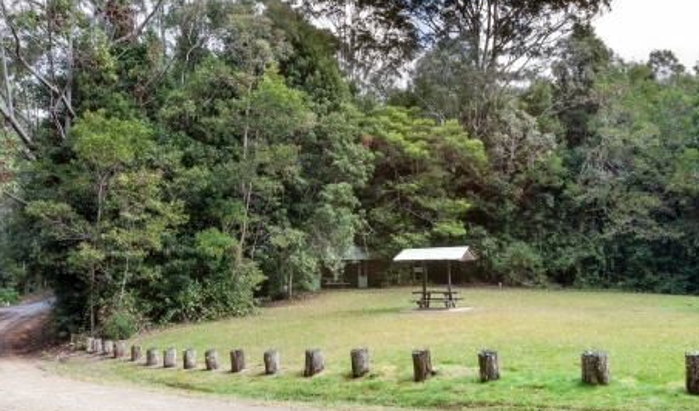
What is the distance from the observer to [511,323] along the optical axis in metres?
13.5

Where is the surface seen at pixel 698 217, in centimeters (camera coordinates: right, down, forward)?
(1568, 51, 2468)

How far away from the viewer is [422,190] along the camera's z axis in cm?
2693

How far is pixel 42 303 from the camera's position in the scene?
123ft

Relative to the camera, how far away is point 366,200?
28.0m

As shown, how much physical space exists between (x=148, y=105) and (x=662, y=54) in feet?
133

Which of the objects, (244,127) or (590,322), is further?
(244,127)

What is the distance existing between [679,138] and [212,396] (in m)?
25.1

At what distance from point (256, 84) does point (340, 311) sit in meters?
9.13

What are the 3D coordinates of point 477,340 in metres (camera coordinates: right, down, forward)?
(2.49, 2.59, 10.94)

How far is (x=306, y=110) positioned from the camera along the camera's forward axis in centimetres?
2143

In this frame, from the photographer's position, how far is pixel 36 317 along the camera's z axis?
90.1 feet

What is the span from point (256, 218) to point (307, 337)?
8.28m

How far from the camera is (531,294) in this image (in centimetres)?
2290

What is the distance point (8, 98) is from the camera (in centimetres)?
1853

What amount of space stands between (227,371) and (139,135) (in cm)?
895

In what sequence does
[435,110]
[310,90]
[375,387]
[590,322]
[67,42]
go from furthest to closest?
[435,110]
[310,90]
[67,42]
[590,322]
[375,387]

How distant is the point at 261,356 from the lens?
1132 cm

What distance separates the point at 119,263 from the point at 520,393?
13.5 m

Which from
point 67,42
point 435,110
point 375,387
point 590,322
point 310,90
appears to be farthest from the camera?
point 435,110

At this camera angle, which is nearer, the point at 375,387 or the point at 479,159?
the point at 375,387

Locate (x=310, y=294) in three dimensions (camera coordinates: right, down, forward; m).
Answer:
(-1.67, 3.95, 25.97)
